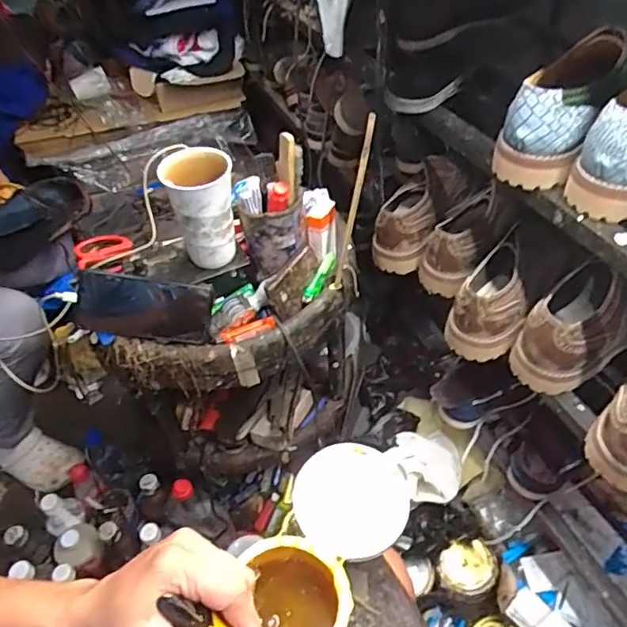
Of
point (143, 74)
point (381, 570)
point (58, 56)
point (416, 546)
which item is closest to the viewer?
point (381, 570)

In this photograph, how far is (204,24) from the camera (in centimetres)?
127.3

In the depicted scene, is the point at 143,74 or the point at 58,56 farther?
the point at 58,56

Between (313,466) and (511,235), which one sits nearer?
(313,466)

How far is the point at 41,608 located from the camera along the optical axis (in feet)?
1.124

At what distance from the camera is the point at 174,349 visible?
2.217 feet

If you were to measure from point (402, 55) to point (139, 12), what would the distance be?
2.670 ft

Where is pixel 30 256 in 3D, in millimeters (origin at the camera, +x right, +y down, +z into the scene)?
(-566, -113, 1070)

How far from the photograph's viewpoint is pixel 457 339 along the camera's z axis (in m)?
0.698

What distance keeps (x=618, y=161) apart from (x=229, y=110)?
1.102 meters

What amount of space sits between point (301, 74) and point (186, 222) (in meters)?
0.577

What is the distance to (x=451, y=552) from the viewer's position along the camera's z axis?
3.005 feet

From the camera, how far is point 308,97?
1036 mm

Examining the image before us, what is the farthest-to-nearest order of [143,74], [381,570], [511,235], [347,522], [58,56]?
[58,56] > [143,74] > [511,235] > [381,570] > [347,522]

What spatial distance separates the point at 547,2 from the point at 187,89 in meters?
0.818

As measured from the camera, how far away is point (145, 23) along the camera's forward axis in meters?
1.263

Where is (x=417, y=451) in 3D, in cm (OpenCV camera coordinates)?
(18.0, 23.9, 92.4)

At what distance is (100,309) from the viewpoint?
1078 millimetres

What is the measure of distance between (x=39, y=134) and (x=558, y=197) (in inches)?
46.63

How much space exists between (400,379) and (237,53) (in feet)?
2.918

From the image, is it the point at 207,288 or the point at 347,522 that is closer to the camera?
the point at 347,522

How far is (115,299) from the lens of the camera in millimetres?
1095

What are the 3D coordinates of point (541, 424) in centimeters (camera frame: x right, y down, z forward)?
(34.8, 17.0, 81.7)
